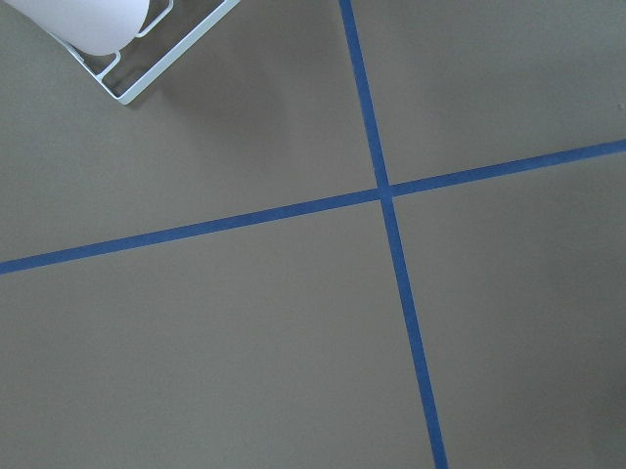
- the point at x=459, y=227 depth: 14.8 inches.
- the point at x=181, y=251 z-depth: 15.1 inches.
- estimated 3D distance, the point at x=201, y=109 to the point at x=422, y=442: 13.0 inches.
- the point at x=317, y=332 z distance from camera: 14.8 inches.
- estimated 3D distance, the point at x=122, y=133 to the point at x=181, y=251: 4.5 inches.
